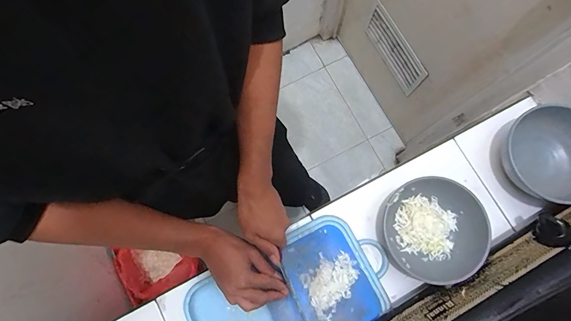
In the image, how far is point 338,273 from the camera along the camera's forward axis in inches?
20.83

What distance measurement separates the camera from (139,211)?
42.5 centimetres

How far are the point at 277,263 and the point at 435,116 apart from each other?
105.5 centimetres

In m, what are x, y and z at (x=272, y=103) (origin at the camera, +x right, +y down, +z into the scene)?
(-0.017, -0.076, 0.433)

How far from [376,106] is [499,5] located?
73.7cm

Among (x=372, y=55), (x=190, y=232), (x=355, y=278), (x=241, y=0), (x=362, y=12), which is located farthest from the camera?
(x=372, y=55)

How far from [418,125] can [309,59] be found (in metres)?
0.55

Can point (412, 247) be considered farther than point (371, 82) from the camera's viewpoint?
No

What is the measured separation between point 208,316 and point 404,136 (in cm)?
110.9

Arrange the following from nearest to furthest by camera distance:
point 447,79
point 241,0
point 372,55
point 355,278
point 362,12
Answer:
point 241,0
point 355,278
point 447,79
point 362,12
point 372,55

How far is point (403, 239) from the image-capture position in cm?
54.8

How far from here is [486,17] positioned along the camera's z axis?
718mm

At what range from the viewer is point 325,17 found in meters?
1.36

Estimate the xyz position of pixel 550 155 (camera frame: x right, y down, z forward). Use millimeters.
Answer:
(468, -9, 579)

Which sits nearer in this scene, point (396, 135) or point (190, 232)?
point (190, 232)

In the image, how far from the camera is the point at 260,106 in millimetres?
418

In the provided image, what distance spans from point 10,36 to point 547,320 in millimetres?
700

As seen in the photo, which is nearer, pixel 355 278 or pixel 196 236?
pixel 196 236

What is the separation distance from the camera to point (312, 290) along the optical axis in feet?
1.71

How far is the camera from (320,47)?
1471 mm

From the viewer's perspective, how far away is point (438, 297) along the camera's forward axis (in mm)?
484

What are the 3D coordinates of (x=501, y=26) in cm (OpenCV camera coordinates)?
(45.8, -28.6, 69.5)

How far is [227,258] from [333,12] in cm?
114.3
